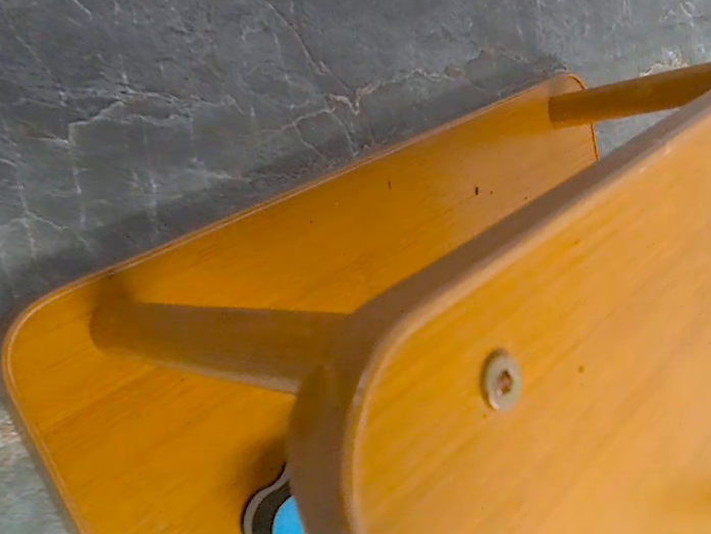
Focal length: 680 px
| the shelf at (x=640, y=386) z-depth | 11.9 cm |
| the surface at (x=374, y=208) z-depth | 26.0 cm |
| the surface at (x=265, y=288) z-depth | 22.9 cm |
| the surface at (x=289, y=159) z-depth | 24.7 cm |
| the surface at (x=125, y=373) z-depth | 19.9 cm |
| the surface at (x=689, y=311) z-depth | 13.2 cm |
